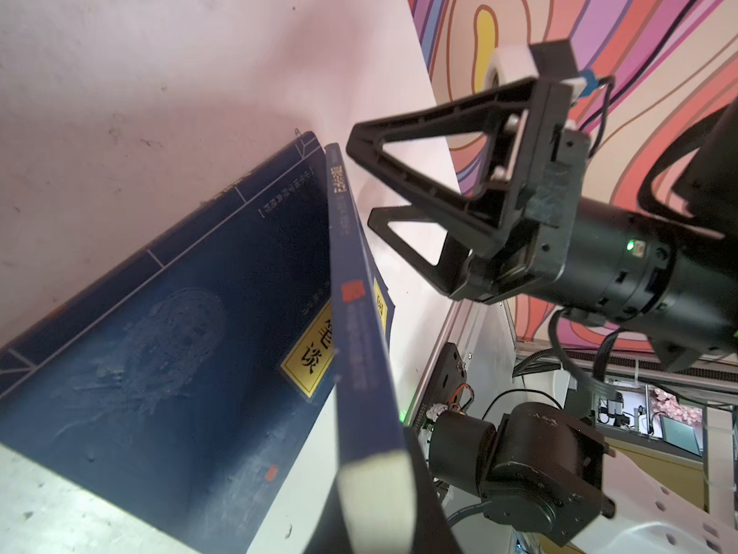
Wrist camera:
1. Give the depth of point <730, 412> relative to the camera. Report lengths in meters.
I'd say 0.459 m.
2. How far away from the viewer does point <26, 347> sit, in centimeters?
Looks like 10.9 cm.
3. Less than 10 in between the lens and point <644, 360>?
Nope
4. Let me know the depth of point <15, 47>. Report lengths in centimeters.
About 10.7 cm from the camera.
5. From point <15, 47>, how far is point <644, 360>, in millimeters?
~724 mm
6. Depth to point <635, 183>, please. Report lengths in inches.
Its depth is about 14.0 in.
